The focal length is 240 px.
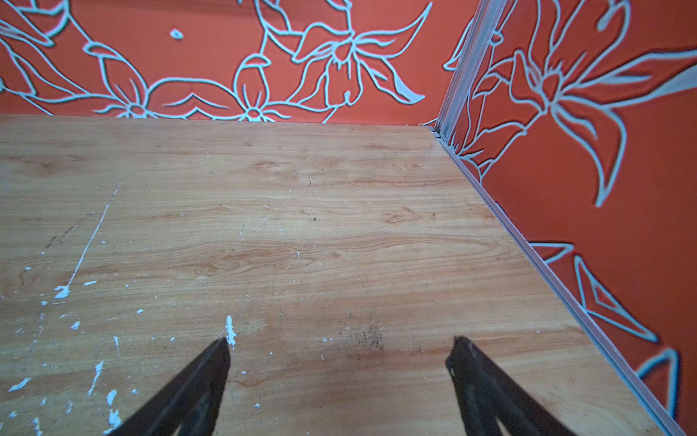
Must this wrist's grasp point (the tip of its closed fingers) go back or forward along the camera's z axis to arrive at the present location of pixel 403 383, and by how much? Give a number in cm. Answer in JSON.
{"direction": "forward", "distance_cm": 12.4}

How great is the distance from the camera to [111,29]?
42.5cm

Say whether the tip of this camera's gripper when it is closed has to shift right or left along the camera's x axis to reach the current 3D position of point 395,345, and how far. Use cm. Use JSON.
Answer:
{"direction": "right", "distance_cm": 5.6}

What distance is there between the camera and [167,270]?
0.271 meters

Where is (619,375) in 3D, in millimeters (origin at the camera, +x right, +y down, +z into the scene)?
(277, 152, 242)

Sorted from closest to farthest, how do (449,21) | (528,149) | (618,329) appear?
(618,329), (528,149), (449,21)

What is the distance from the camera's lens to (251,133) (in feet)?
1.602

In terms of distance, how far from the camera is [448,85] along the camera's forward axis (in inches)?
22.52

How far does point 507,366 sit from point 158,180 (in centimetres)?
49.2

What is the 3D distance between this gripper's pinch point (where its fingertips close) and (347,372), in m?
0.153

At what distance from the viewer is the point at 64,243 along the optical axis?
0.926 ft

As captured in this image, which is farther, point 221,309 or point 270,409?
point 221,309

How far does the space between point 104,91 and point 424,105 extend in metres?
0.681

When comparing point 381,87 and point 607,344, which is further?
point 381,87

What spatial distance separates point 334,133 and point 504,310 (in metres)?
0.407

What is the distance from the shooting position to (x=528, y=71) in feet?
1.357

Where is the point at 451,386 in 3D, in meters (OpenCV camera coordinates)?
(0.100, 0.149, 0.220)

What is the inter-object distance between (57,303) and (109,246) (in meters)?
0.067

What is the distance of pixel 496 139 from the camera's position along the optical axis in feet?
1.585

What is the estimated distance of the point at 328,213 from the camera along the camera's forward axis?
0.357m

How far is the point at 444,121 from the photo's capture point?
0.606 meters

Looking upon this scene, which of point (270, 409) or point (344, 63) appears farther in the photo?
point (344, 63)

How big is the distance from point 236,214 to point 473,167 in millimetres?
500

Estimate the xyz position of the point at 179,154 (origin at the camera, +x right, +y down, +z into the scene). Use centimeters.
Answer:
(-27.5, -8.9, 41.9)

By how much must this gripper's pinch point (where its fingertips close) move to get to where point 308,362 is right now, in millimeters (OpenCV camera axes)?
(-28, 79, 129)

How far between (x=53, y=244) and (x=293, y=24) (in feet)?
1.541

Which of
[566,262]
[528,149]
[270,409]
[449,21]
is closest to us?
[270,409]
